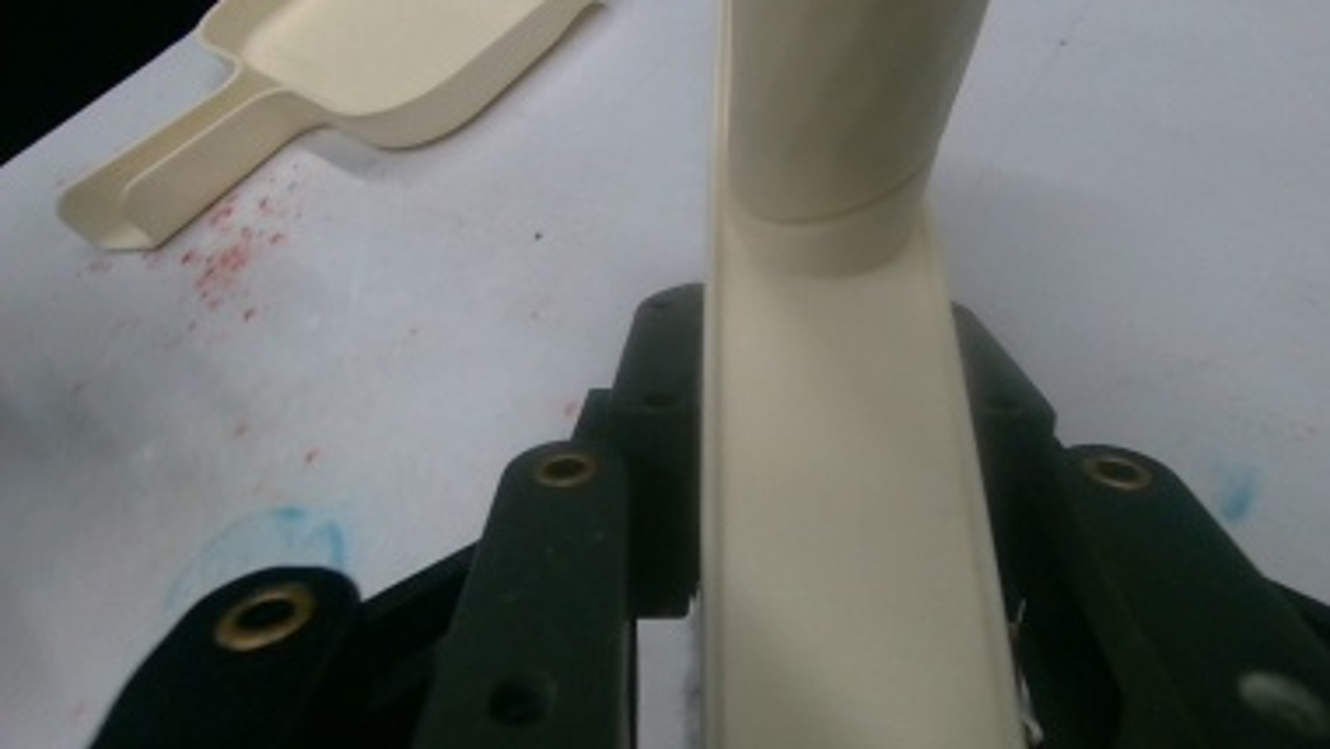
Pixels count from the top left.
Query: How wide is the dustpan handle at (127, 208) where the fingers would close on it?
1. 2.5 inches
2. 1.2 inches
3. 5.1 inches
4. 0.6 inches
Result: 2
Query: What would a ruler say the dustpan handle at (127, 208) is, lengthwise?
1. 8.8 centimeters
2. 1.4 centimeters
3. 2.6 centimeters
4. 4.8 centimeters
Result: 1
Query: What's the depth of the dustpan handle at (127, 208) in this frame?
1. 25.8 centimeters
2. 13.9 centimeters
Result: 1
